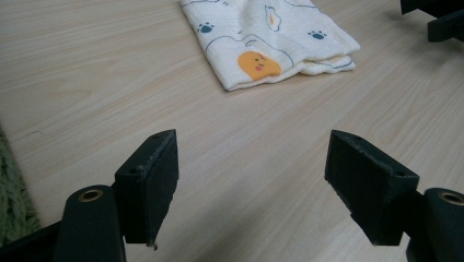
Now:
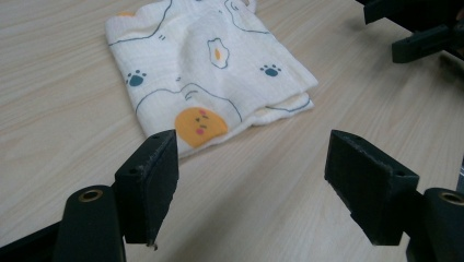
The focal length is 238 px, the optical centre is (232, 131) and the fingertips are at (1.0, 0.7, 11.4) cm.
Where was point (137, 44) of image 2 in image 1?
[206, 5]
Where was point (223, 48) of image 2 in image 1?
[276, 16]
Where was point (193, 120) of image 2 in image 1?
[253, 59]
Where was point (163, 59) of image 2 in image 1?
[227, 18]
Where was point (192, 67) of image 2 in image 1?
[251, 22]
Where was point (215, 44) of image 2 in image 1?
[270, 10]
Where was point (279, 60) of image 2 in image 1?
[325, 28]
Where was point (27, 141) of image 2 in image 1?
[121, 63]
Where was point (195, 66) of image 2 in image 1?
[254, 21]
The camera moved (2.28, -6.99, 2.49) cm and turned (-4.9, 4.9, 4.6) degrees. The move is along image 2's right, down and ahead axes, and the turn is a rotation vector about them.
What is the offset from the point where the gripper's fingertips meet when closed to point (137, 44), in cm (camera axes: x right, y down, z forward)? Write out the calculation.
Same point in image 1: (206, 5)
Lens distortion: small
Without the rotation = (206, 5) rotated by (4.9, -4.9, -4.6) degrees = (172, -21)
Shift in y = -21 - 44 = -65 px
Pixels from centre = -21 - 131 = -152 px
Depth = (focal length · move down - pixels from centre · move ahead) / shift = (238 · (-6.99) - (-152) · 2.49) / (-65) = (-1663.62 - (-378.48)) / (-65) = -1285.14 / (-65) = 19.8 cm
Right of the camera = (x - centre x) · depth / focal length = (137 - 232) · 19.8 / 238 = -7.9 cm
Down from the camera = (y - centre y) · depth / focal length = (44 - 131) · 19.8 / 238 = -7.2 cm
Offset = (right, down, depth) - fingertips = (-7.9, -7.2, 19.8) - (1.0, 0.7, 11.4) = (-8.9, -7.9, 8.4) cm
If I closed now, would that point be between the fingertips? no
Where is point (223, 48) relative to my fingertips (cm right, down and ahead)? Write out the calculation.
Same point in image 1: (276, 16)
Lens distortion: small
Without the rotation = (276, 16) rotated by (4.9, -4.9, -4.6) degrees = (246, -11)
Shift in y = -11 - 48 = -59 px
Pixels from centre = -11 - 131 = -142 px
Depth = (focal length · move down - pixels from centre · move ahead) / shift = (238 · (-6.99) - (-142) · 2.49) / (-59) = (-1663.62 - (-353.58)) / (-59) = -1310.04 / (-59) = 22.2 cm
Right of the camera = (x - centre x) · depth / focal length = (223 - 232) · 22.2 / 238 = -0.8 cm
Down from the camera = (y - centre y) · depth / focal length = (48 - 131) · 22.2 / 238 = -7.7 cm
Offset = (right, down, depth) - fingertips = (-0.8, -7.7, 22.2) - (1.0, 0.7, 11.4) = (-1.8, -8.4, 10.8) cm
If I closed now, would that point be between the fingertips? no
